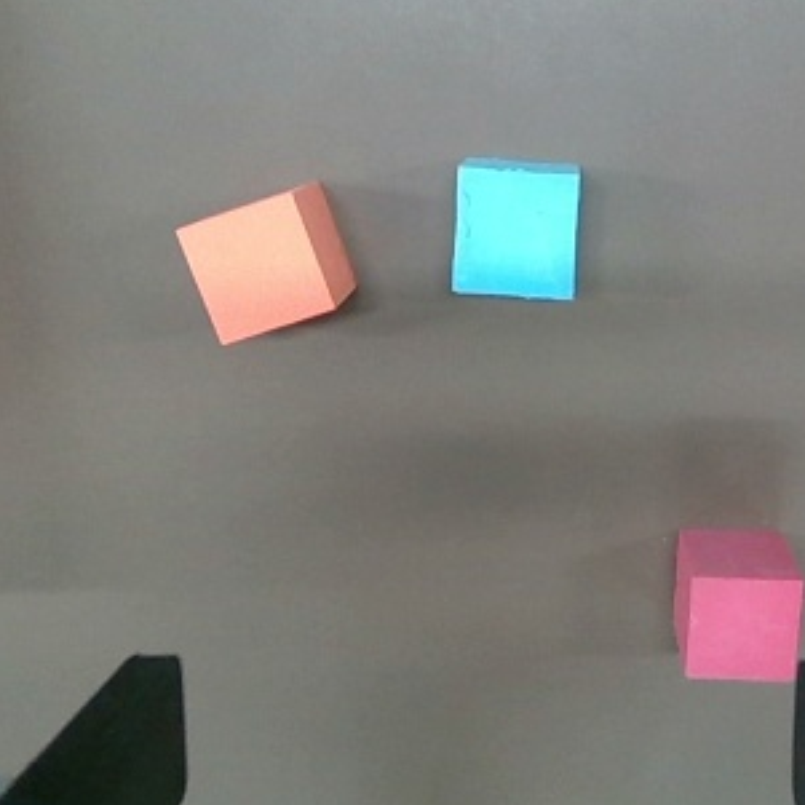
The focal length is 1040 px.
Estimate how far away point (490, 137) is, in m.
0.543
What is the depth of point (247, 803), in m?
0.624
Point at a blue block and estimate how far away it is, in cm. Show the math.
Location: (517, 207)
Opposite edges: (512, 295), (520, 161)
Size in pixels = √((520 - 512)² + (295 - 161)²) = 134 px
True size ≈ 6.4 cm
Depth = focal length × true size / size in pixels = 1040 × 6.4 / 134 = 49.7 cm
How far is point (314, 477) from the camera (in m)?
0.581
